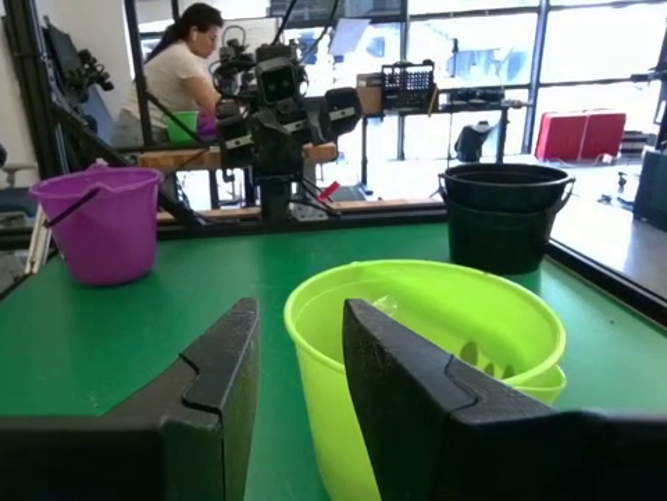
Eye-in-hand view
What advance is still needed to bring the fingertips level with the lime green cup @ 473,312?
17.1 cm.
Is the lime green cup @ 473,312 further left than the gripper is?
No.
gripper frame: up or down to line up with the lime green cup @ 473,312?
Down.
